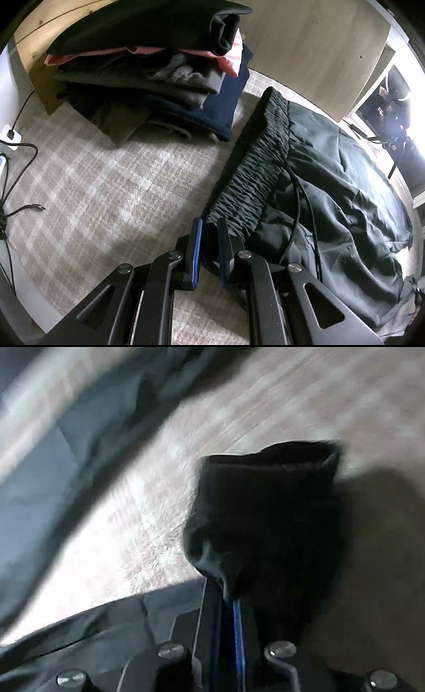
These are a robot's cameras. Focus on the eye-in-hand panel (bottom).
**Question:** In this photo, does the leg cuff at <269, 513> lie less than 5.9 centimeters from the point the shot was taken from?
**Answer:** No.

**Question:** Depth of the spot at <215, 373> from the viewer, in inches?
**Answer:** Close to 11.1 inches.

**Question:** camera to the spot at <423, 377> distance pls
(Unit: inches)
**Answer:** Close to 7.4 inches.

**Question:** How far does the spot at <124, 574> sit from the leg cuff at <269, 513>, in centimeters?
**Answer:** It comes to 15.3 centimeters.

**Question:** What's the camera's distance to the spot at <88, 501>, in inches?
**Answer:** Roughly 11.5 inches from the viewpoint.

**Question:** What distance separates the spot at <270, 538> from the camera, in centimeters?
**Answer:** 13.1 centimeters from the camera.

